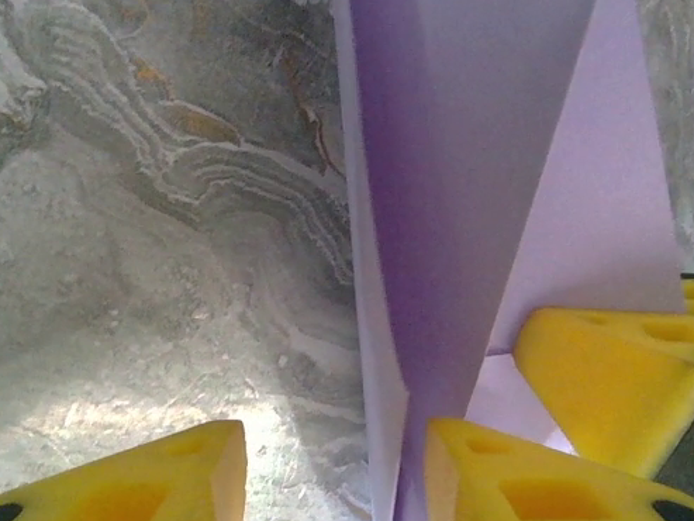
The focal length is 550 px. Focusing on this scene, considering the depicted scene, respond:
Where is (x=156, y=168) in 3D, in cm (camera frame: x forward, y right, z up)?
(10.4, -3.6, 1.8)

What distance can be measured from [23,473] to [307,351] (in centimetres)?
6.3

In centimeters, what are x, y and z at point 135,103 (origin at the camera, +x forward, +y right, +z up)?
(9.9, -3.9, 2.9)

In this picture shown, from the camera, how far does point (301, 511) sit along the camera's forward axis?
14.6cm

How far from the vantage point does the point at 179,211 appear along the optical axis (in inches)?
4.25

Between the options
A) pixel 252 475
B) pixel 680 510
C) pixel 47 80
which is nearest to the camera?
pixel 680 510

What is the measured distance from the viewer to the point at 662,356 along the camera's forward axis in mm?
106

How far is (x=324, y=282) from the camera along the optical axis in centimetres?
13.1

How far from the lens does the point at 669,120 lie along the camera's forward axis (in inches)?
7.52

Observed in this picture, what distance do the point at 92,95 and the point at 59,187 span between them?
17 millimetres

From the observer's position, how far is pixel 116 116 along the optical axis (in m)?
0.097

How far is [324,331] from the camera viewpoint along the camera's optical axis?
135 millimetres

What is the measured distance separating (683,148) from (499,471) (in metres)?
0.177

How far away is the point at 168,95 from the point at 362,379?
3.34 inches

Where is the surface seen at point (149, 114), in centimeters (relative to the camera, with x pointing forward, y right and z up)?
(10.0, -3.7, 2.7)

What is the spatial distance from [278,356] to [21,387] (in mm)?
53

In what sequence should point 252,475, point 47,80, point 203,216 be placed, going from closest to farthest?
point 47,80, point 203,216, point 252,475

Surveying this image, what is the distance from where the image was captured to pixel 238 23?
0.344ft

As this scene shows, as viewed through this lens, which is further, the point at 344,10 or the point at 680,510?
the point at 344,10

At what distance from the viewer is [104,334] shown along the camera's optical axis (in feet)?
0.349

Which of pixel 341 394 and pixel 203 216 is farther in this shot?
pixel 341 394

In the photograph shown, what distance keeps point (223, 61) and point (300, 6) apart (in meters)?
0.020

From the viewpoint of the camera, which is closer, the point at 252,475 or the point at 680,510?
the point at 680,510
